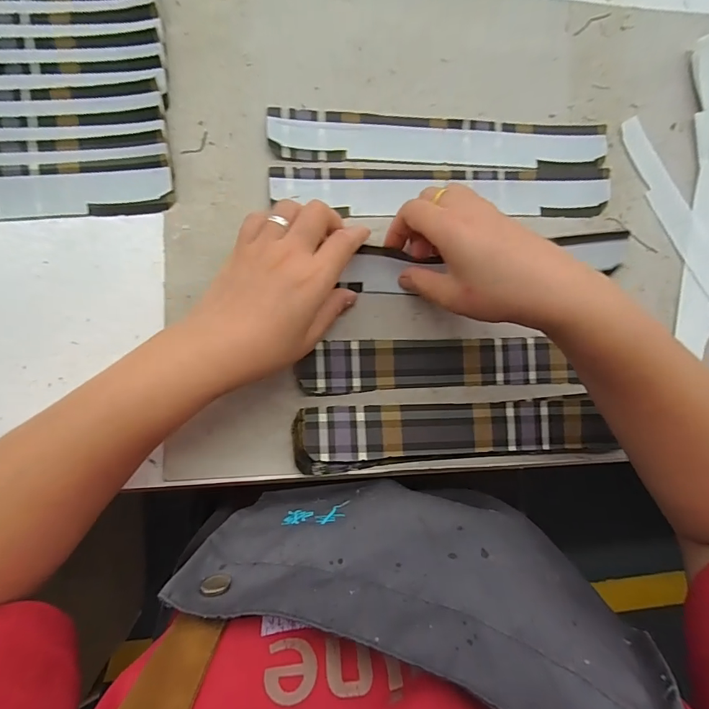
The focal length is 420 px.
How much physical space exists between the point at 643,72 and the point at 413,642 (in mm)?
443

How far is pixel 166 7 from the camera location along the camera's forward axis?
0.29m

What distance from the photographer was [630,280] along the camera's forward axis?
1.127 ft

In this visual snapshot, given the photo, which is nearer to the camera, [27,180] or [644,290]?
[27,180]

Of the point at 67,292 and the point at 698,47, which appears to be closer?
the point at 67,292

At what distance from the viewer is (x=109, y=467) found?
21.5 centimetres

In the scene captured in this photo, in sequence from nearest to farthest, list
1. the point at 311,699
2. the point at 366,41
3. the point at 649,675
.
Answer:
1. the point at 311,699
2. the point at 649,675
3. the point at 366,41

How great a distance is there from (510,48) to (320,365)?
286 mm

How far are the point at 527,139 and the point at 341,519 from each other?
0.31 meters

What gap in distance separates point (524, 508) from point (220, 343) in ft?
1.36

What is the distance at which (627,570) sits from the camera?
1.332 feet

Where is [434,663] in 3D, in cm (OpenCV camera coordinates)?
(3.0, 11.4, 15.4)

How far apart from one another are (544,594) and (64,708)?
8.83 inches

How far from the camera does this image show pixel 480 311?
250 mm

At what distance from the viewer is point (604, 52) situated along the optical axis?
344 millimetres

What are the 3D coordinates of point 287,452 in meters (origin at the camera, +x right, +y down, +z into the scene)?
(-0.047, 0.069, 0.295)

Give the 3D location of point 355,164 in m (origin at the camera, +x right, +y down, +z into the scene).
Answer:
(0.000, -0.140, 0.314)

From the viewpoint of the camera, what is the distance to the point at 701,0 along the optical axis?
14.19 inches

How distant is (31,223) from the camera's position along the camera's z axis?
10.99 inches

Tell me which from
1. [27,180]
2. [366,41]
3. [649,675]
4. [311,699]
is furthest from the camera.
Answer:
[366,41]

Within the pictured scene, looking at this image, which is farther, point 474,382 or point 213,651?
point 474,382

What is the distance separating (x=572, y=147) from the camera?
33.7 centimetres

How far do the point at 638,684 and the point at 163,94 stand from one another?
1.356ft
